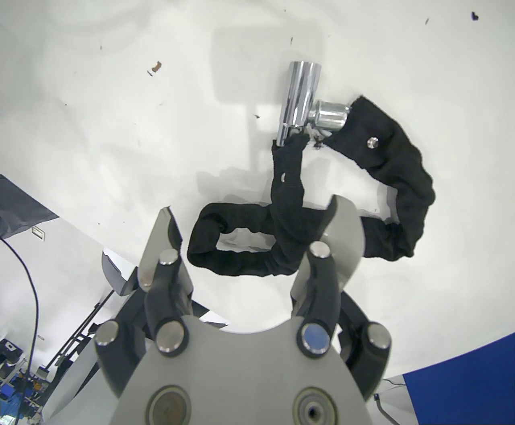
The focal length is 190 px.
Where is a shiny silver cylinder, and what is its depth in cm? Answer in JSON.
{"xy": [303, 74], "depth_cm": 10.7}
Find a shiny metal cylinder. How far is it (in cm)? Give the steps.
Pixel: (326, 115)
Edge pixels: (309, 113), (346, 119)
Span in pixels = √((346 − 309)² + (119 − 113)²) = 37 px
True span ≈ 2.3 cm
Depth = focal length × true span ÷ span in pixels = 190 × 2.3 ÷ 37 = 11.8 cm
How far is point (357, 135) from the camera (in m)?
0.12
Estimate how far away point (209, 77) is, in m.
0.13
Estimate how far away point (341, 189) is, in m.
0.15
